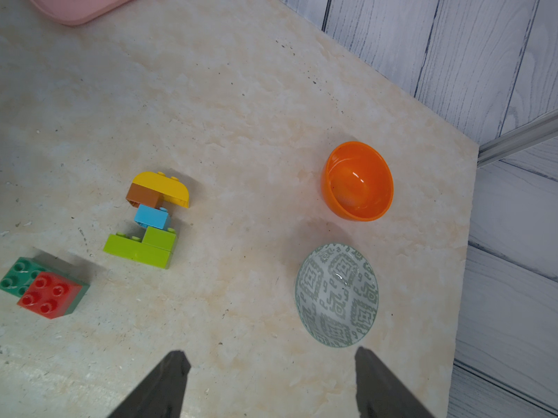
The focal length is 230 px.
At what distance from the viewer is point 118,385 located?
0.239 metres

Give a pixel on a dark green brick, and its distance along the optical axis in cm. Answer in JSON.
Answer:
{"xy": [12, 277], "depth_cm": 21.8}

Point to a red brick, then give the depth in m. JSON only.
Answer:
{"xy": [50, 293], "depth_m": 0.213}

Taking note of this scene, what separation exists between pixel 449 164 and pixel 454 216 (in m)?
0.099

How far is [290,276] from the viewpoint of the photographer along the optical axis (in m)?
0.324

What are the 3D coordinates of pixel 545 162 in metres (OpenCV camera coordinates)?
(0.484, -0.079, 0.447)

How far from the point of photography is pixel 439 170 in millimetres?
467

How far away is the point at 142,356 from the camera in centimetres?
25.1

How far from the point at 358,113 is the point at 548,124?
32.8cm

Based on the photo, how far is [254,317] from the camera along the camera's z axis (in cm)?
29.7

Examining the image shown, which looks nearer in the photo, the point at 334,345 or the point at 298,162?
the point at 334,345

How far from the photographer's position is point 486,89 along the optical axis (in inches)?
17.64

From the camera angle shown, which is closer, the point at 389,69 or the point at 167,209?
the point at 167,209

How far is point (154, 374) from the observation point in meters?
0.073

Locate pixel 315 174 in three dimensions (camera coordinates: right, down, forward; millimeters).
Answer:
(56, -49, 374)

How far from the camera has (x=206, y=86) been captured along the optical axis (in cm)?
35.0

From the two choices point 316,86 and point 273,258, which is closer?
point 273,258

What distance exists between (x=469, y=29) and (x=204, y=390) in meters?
0.620

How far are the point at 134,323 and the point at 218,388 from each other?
0.122m
